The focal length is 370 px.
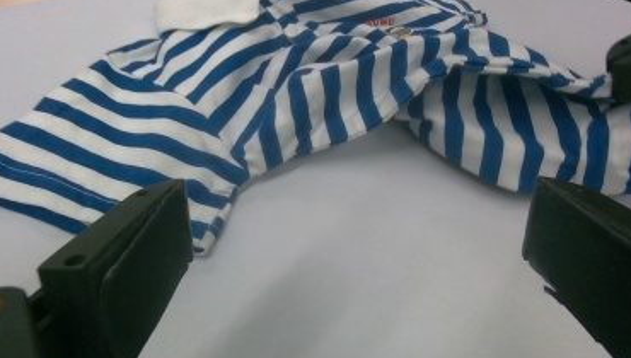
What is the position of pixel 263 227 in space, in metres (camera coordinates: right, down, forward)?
(-0.023, 0.021, 0.165)

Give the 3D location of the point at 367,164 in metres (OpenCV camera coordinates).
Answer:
(0.027, -0.008, 0.193)

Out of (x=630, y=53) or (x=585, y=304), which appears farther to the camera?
(x=630, y=53)

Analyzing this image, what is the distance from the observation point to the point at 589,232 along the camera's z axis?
7.2cm

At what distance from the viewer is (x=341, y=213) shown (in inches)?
6.79

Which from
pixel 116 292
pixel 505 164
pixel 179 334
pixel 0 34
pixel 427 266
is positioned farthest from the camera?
pixel 0 34

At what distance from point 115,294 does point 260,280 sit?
0.09 meters

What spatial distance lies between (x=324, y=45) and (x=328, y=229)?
124 millimetres

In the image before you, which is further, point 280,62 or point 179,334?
point 280,62

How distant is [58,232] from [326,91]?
131 mm

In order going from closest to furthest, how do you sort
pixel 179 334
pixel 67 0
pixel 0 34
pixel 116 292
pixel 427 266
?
pixel 116 292 → pixel 179 334 → pixel 427 266 → pixel 0 34 → pixel 67 0

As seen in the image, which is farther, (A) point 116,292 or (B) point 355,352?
(B) point 355,352

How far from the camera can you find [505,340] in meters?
0.14

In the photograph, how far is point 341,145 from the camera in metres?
0.20

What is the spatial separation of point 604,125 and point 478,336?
12.5cm

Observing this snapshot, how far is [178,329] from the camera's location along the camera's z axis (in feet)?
0.44

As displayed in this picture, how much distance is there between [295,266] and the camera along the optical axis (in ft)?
0.51

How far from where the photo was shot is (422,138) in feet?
0.67

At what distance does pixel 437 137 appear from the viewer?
0.19 meters

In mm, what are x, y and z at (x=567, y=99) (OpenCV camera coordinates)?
(129, -41, 185)

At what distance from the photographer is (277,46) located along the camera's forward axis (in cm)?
24.3

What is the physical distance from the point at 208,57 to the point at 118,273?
18.5cm
